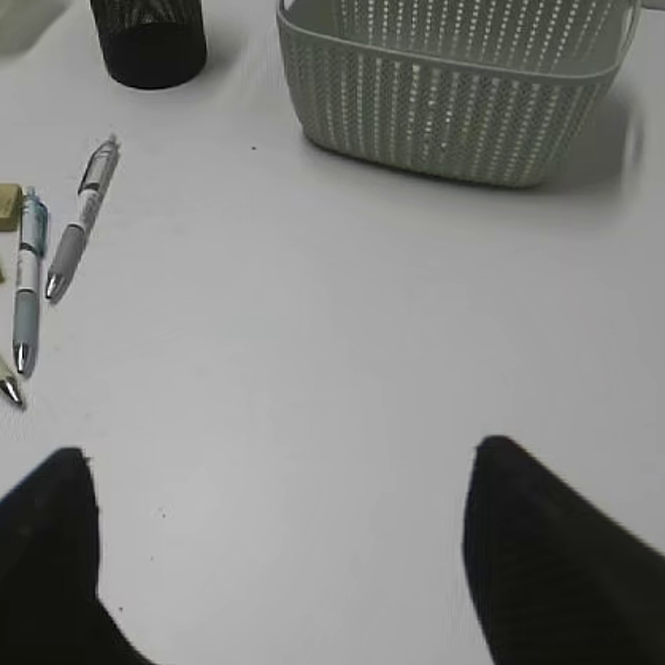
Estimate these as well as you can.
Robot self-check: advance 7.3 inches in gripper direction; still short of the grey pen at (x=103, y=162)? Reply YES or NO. YES
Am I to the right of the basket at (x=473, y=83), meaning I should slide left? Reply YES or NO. NO
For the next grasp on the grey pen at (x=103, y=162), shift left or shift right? I'm going with left.
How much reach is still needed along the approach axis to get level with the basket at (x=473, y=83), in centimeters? 34.9 centimeters ahead.
